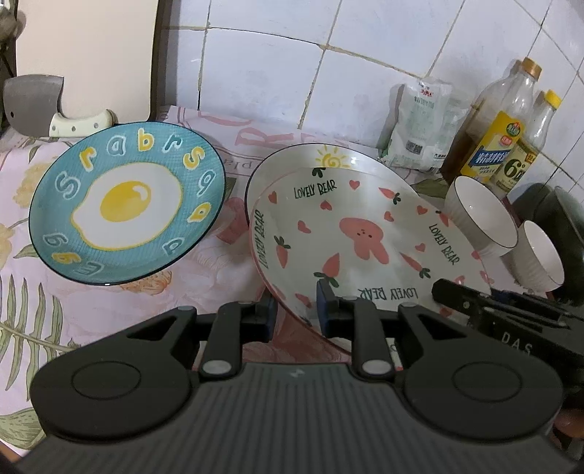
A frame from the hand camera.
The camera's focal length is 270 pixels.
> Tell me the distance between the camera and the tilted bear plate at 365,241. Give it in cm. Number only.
23.2
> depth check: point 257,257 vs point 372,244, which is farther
point 372,244
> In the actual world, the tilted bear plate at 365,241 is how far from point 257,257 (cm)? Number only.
11.5
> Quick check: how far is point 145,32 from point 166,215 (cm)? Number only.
21.6
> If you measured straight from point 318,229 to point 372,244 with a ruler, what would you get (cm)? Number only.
5.0
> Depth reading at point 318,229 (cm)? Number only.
22.6
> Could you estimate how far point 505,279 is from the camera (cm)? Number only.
29.9
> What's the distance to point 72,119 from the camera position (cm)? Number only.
26.4
